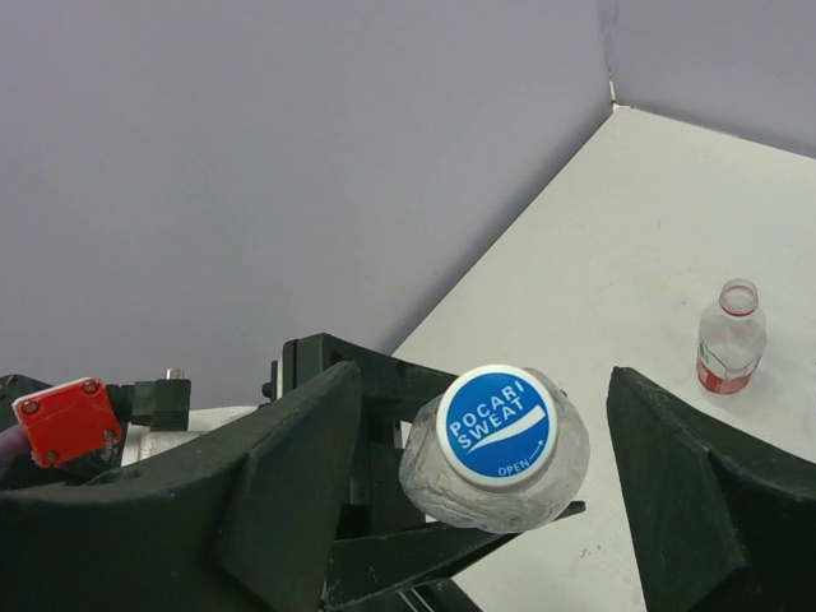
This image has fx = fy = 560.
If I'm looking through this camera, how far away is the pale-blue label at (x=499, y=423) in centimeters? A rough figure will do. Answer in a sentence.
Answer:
The camera is 14 cm from the pale-blue label at (x=499, y=423).
